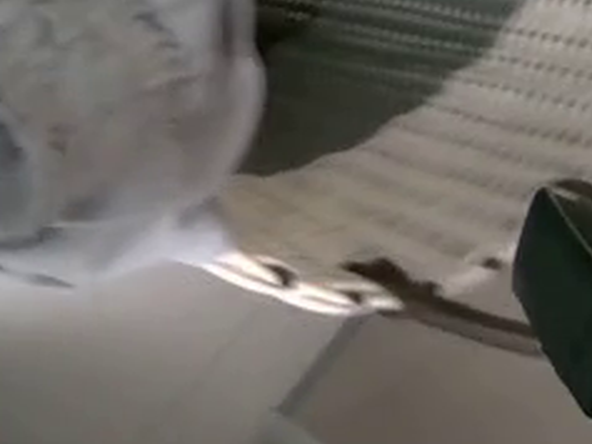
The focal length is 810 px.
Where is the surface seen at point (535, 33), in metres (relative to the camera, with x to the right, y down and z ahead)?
(0.155, -0.126, 0.568)

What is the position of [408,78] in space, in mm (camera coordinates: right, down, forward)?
(71, -96, 555)

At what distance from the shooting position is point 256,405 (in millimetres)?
1065

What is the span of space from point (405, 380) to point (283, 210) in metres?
0.70

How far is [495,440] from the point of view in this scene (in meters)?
0.96

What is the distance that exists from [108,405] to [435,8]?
0.55 m

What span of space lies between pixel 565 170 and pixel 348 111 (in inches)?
5.57

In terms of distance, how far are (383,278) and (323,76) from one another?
0.28 meters

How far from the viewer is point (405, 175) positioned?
17.32 inches

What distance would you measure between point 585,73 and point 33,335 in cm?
54.6

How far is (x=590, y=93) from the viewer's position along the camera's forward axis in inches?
20.19

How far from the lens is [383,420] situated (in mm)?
1021

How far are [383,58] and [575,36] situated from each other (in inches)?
4.80

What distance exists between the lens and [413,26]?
60.8 centimetres

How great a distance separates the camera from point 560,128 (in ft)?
1.58

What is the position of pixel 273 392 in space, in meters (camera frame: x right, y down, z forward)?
(-0.034, 0.226, 1.074)

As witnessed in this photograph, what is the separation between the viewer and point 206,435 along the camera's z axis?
1022 millimetres

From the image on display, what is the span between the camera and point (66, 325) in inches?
31.79
